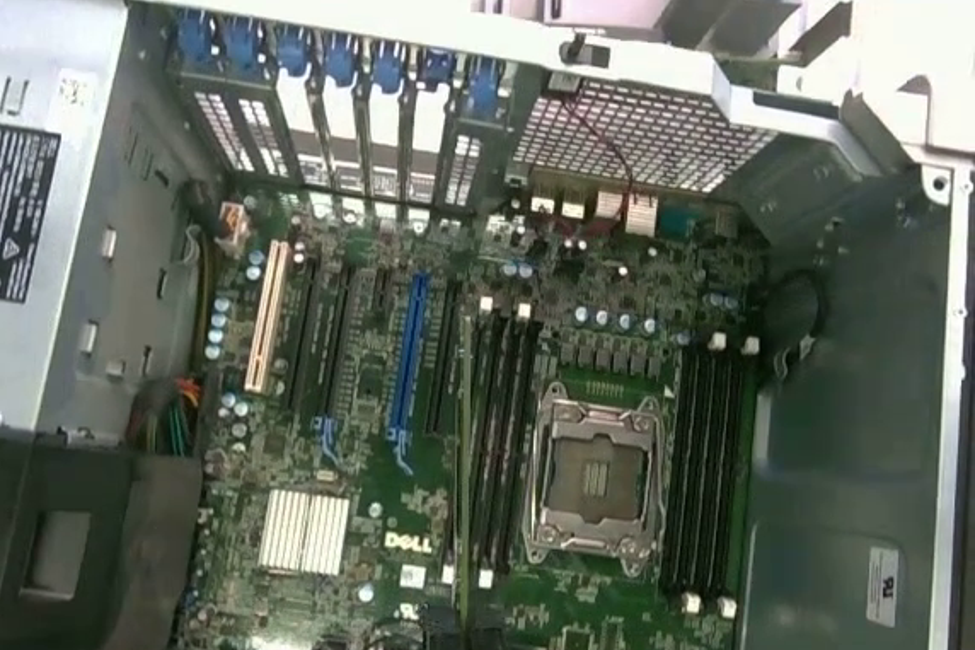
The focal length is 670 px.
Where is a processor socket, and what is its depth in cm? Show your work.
Pixel: (594, 478)
Opposite edges: (586, 553), (605, 406)
Apparent span = sqrt((605 - 586)^2 + (553 - 406)^2) = 148 px
Real span ≈ 8.4 cm
Depth = focal length * real span / apparent span = 670 * 8.4 / 148 = 38.0 cm
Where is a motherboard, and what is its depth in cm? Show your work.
Pixel: (612, 345)
Opposite edges: (211, 415), (746, 458)
Apparent span = sqrt((746 - 211)^2 + (458 - 415)^2) = 537 px
Real span ≈ 30.9 cm
Depth = focal length * real span / apparent span = 670 * 30.9 / 537 = 38.6 cm
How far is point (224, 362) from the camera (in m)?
0.382
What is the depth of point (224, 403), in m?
0.373
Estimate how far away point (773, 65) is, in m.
0.353
